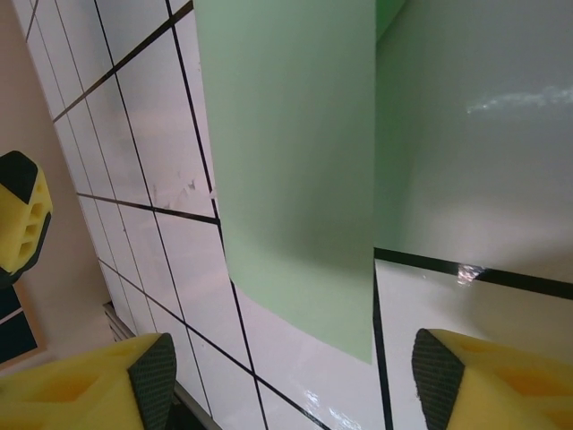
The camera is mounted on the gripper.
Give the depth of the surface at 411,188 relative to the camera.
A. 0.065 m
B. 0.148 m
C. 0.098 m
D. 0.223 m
C.
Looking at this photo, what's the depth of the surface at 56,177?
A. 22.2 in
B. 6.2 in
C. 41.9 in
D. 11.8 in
A.
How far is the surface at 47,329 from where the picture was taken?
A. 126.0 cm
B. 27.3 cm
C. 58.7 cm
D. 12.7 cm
C.
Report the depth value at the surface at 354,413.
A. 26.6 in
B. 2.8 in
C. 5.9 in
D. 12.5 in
C.
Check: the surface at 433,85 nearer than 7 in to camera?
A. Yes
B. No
A.
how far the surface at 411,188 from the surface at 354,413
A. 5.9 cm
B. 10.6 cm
B.
